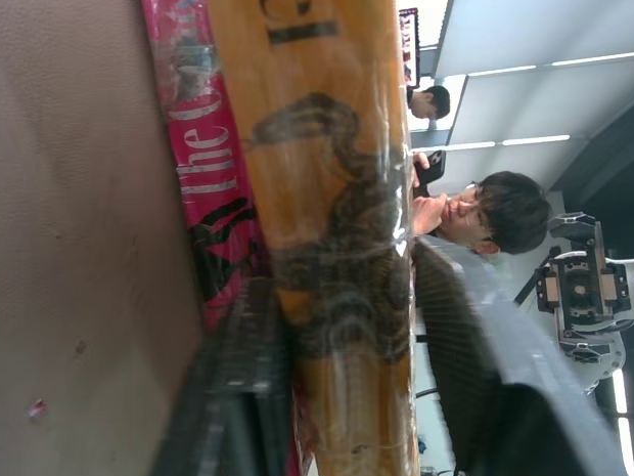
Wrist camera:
* **distance from the surface at (388,342) to the surface at (321,456):** 3 centimetres.
* **the surface at (263,190) z-depth:** 7 centimetres.
* **the surface at (378,226) ↔ the surface at (242,317) distance:** 3 centimetres.
* **the surface at (99,62) vs the surface at (362,202) closest:** The surface at (362,202).
* **depth reading for the surface at (388,342):** 7 centimetres.
* **lens-to-surface at (242,317) distance:** 7 centimetres.
* **the surface at (378,226) z-depth:** 7 centimetres.
